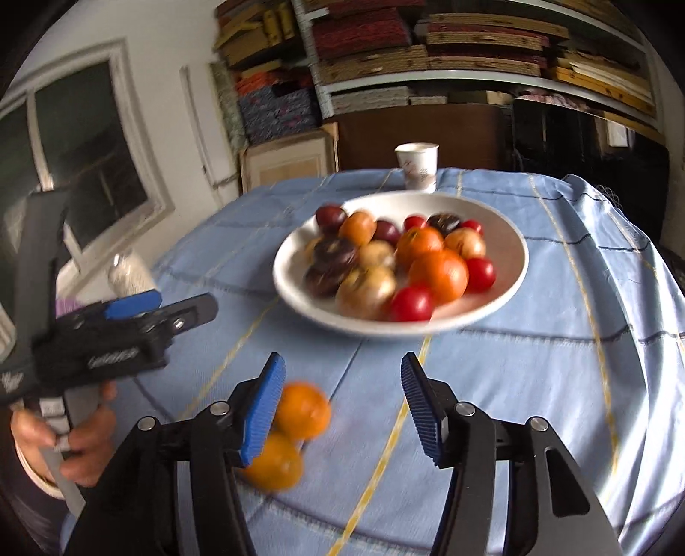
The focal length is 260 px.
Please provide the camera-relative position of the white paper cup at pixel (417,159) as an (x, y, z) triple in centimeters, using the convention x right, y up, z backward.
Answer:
(12.0, 21.8, -38.5)
